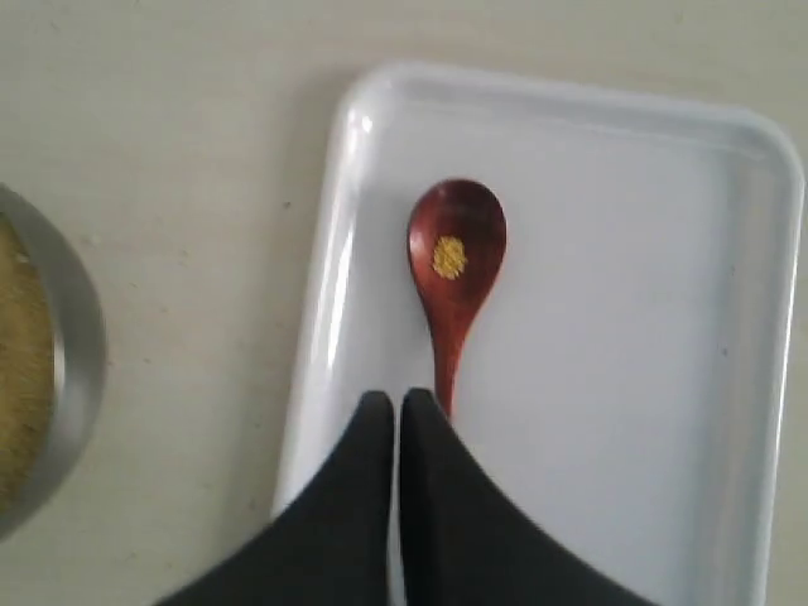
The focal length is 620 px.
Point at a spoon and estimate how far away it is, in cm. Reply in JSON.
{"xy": [458, 239], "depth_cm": 26.5}
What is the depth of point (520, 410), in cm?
26.5
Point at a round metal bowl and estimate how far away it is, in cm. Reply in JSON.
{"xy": [77, 321], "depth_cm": 21.6}
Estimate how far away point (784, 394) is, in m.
0.26
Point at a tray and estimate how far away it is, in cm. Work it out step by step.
Pixel: (619, 397)
Endpoints: (307, 300), (784, 368)
Size in pixels = sqrt((784 - 307)^2 + (368 - 300)^2) = 482 px
Actual size: about 19.9 cm
Depth = focal length * actual size / size in pixels = 620 * 19.9 / 482 = 25.6 cm
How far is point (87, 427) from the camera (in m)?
0.23
